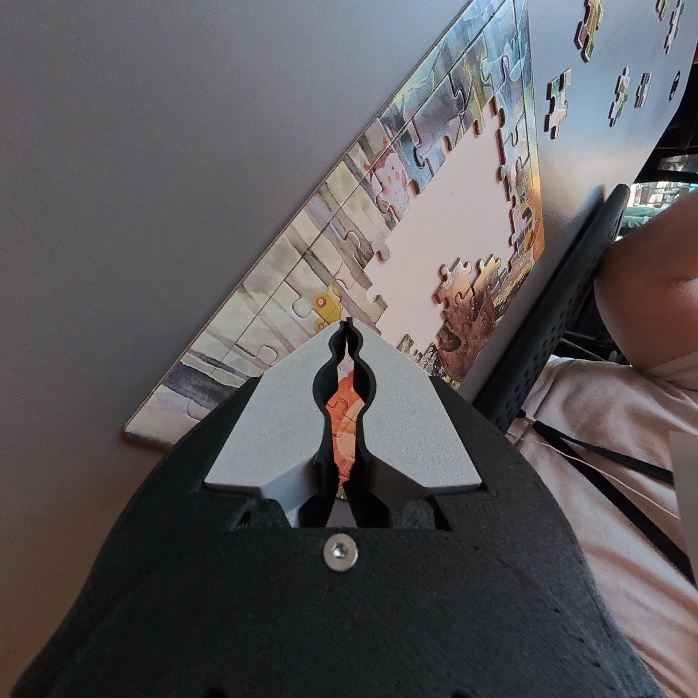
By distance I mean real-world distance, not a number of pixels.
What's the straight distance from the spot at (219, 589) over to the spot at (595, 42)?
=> 40.5 cm
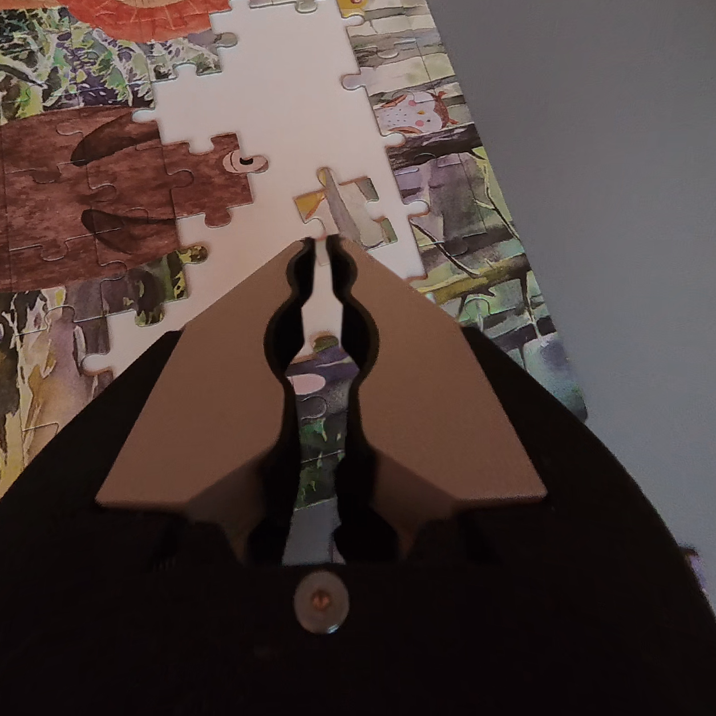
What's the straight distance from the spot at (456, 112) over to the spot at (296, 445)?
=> 18.0 cm
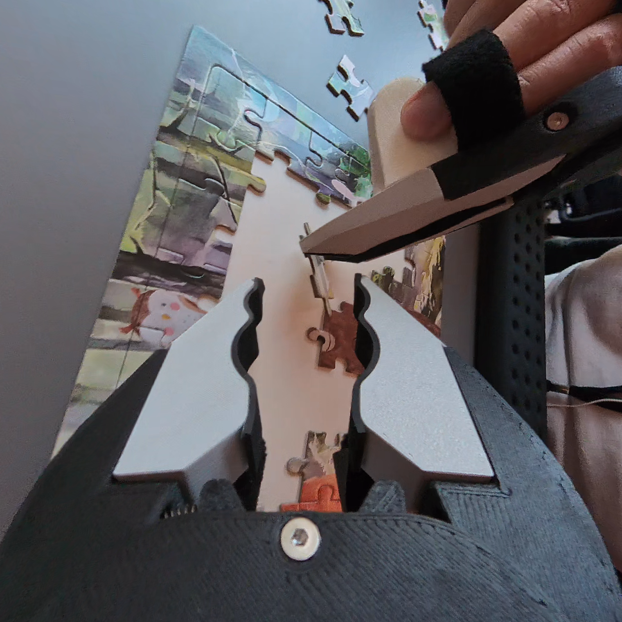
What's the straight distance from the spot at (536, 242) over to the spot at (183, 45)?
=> 34.2 cm
